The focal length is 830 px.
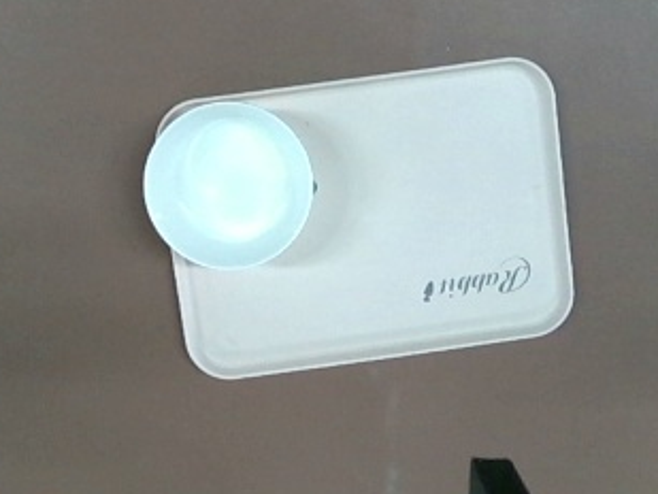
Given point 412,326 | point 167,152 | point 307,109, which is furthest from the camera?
point 412,326

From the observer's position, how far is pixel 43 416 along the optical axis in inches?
25.88

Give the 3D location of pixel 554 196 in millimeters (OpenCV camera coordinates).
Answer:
(175, -40, 652)

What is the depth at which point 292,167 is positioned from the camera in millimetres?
601

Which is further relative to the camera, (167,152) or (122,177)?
(122,177)

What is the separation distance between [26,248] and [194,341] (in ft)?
0.491

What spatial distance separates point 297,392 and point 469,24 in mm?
317

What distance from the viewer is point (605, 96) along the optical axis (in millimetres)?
641

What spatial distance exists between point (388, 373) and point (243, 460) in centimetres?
13.6

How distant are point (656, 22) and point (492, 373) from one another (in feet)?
0.991

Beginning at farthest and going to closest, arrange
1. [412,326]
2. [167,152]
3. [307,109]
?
[412,326], [307,109], [167,152]

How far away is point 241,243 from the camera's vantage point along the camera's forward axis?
61.8cm

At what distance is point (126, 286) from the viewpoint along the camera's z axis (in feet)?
2.106

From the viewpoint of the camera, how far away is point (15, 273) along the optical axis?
0.633 m

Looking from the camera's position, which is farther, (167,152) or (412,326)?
(412,326)

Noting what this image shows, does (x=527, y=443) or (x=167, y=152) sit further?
(x=527, y=443)

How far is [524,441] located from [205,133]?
0.357 meters

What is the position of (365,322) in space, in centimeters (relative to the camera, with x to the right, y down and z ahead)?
(2.8, 5.8, 66.1)

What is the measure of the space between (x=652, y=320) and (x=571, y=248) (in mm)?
90

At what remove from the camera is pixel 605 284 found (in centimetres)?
67.2

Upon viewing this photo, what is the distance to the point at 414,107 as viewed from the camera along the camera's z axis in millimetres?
630

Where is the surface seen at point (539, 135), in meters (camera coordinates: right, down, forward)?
(0.162, -0.087, 0.641)

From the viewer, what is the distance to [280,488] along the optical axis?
26.98 inches
